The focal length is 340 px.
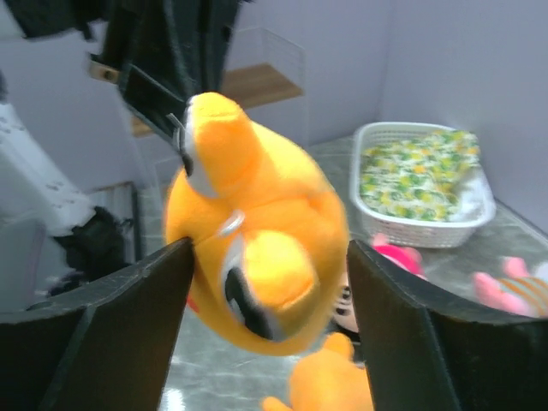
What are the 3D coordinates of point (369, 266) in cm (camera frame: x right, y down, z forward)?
(2.9, 2.1, 10.9)

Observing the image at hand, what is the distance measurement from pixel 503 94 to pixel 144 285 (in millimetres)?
752

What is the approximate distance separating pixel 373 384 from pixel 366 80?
3.017 ft

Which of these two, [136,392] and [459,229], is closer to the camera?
[136,392]

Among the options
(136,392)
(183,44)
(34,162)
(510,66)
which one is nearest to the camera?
(136,392)

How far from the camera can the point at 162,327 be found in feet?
0.36

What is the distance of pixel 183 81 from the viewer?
7.00 inches

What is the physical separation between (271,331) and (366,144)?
0.74 meters

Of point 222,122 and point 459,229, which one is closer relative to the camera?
point 222,122

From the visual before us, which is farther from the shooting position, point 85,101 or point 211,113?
point 85,101

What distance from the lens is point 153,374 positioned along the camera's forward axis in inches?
4.08

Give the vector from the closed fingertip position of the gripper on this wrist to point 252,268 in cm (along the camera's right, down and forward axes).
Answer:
(-0.5, 0.4, -3.2)

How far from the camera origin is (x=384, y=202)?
64.6 centimetres

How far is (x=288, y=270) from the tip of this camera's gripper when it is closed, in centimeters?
3.4

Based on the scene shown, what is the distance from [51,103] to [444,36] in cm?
83.4

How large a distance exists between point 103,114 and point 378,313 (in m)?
0.78

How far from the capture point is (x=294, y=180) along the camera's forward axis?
0.443 feet

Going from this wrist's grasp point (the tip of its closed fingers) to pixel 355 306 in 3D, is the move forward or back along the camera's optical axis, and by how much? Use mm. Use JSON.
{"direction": "back", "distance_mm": 19}

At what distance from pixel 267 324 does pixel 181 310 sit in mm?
38

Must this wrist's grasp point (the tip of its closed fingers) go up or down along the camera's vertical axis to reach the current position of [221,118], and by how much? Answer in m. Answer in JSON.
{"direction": "up", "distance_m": 0.048}

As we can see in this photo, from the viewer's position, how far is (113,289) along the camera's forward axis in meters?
0.09

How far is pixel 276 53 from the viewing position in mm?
676

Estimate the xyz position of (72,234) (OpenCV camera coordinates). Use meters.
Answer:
(-0.310, 0.046, 0.497)

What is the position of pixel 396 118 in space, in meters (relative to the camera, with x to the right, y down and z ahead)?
(0.325, -0.239, 0.942)

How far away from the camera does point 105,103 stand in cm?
71.0

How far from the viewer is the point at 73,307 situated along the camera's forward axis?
0.07 metres

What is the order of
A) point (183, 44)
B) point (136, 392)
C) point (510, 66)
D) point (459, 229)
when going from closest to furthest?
point (136, 392)
point (183, 44)
point (459, 229)
point (510, 66)
